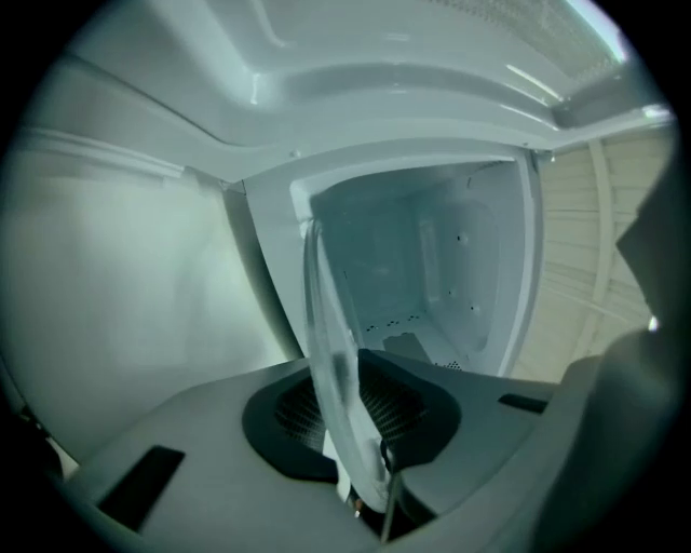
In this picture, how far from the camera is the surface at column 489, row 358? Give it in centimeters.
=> ~16.6 centimetres
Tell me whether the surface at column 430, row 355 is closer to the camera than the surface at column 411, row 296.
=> Yes
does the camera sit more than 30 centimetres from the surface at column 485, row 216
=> No
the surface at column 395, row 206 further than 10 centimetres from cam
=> Yes
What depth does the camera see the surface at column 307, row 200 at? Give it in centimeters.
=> ~13.2 centimetres
